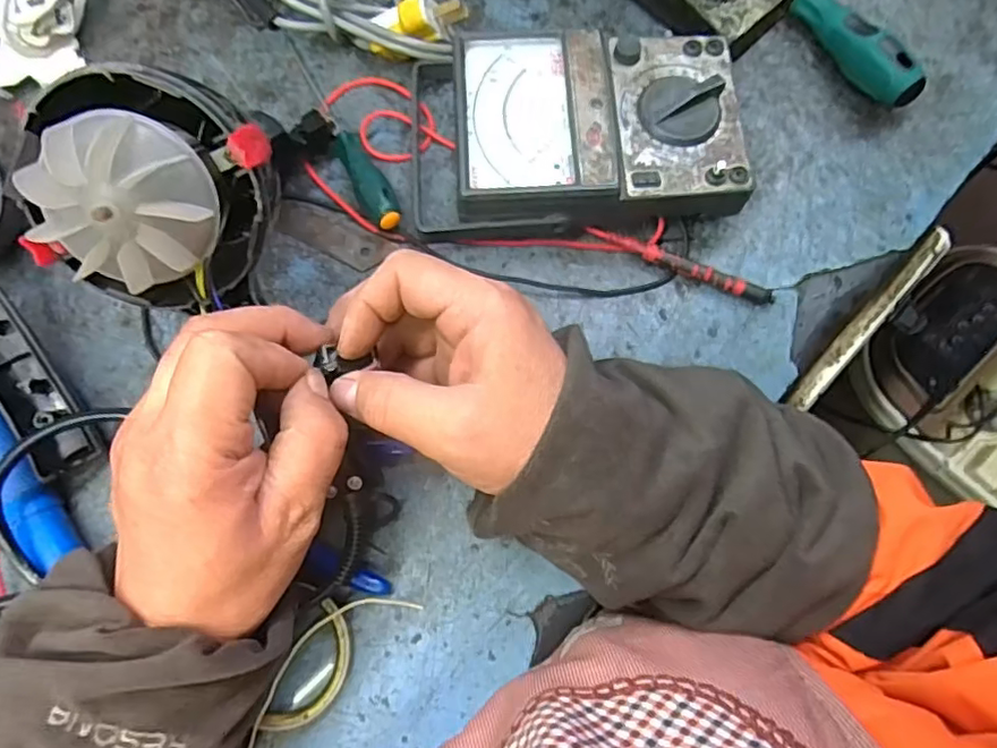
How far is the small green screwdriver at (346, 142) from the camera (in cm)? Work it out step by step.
Opposite edges: (289, 37), (386, 231)
Physical size across the view ≈ 13.5 cm
Apparent size = √((386 − 289)² + (231 − 37)²) = 217 px
Focal length ≈ 650 px
Distance = focal length × physical size / apparent size = 650 × 13.5 / 217 = 40.4 cm
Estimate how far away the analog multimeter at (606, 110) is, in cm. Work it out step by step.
Opposite edges: (457, 131), (741, 123)
Physical size across the view ≈ 17.0 cm
Apparent size = √((741 − 457)² + (131 − 123)²) = 284 px
Distance = focal length × physical size / apparent size = 650 × 17.0 / 284 = 38.9 cm
